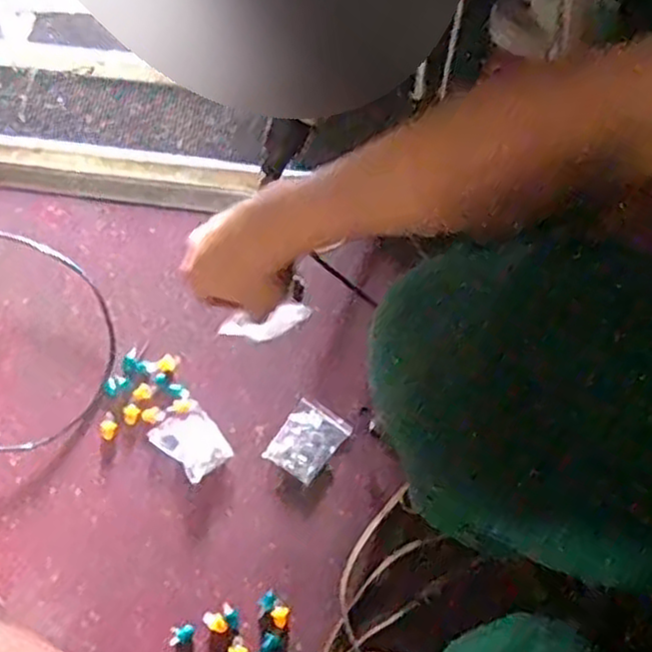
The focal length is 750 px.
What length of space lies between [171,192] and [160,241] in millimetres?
65

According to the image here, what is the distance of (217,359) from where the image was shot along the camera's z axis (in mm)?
774

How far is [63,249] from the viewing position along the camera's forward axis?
836 millimetres

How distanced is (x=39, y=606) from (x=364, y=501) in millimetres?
328

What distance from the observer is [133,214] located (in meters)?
0.844

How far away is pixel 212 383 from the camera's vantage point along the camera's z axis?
768mm

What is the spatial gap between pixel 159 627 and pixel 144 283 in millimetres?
346

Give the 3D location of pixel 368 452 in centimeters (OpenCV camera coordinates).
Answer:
(4.2, 12.3, 72.6)

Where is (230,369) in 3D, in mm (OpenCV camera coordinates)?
(-99, 45, 770)

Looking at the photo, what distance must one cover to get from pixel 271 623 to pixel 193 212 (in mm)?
434

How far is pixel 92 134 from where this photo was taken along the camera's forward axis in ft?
3.870

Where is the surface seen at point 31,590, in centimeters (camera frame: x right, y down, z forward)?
(-28.5, 25.6, 72.8)

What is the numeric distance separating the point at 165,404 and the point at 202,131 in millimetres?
508

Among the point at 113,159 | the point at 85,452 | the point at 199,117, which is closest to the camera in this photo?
the point at 85,452

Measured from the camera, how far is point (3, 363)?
0.792 meters

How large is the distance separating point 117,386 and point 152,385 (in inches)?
1.47

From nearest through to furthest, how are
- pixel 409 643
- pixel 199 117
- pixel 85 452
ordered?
pixel 409 643, pixel 85 452, pixel 199 117

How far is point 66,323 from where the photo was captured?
2.609 ft

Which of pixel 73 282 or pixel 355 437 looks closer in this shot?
pixel 355 437

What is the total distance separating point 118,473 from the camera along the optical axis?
76.2 cm

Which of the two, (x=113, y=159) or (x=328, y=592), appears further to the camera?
(x=113, y=159)

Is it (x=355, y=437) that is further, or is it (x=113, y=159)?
(x=113, y=159)

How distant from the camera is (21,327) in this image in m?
0.807
